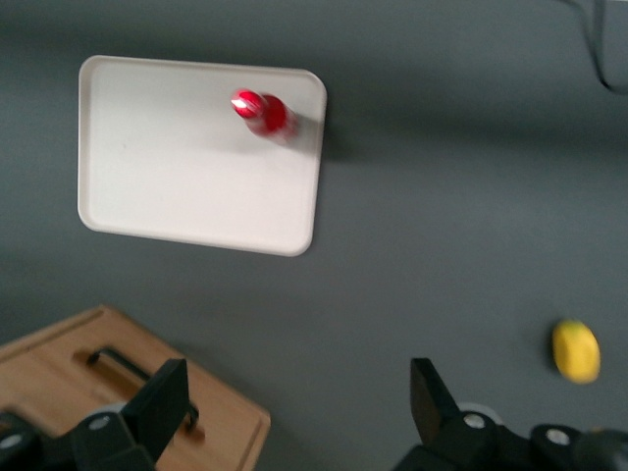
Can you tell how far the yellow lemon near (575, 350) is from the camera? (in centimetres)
~51.3 centimetres.
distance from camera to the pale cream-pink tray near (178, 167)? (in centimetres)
~57.7 centimetres.
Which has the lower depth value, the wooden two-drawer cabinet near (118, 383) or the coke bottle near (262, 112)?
The coke bottle.
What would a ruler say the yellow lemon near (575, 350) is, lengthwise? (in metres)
~0.086 metres.
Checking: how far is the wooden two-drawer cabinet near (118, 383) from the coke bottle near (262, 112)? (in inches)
~15.6 inches.
